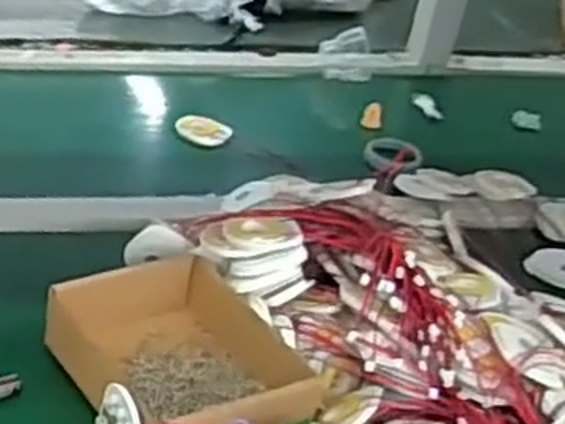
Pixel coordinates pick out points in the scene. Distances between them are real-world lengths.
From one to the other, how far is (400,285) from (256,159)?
1.059 ft

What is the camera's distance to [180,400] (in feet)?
2.213

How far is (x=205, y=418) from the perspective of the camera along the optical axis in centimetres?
60.6

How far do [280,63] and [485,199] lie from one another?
0.328 metres

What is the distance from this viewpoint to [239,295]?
0.725 m

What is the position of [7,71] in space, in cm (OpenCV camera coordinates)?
(-31.2, -16.3, 108.3)

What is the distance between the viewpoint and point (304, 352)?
2.257 feet

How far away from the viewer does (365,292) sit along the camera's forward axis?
2.328 feet

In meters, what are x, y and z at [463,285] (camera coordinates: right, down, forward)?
(0.134, 0.058, 0.788)

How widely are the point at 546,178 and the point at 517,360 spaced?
1.354 ft

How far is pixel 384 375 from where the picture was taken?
0.686 m

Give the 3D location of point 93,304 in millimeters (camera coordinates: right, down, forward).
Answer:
(-136, 67, 692)

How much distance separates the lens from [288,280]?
0.724 meters

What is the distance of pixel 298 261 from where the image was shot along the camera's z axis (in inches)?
28.71

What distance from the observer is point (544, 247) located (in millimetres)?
923
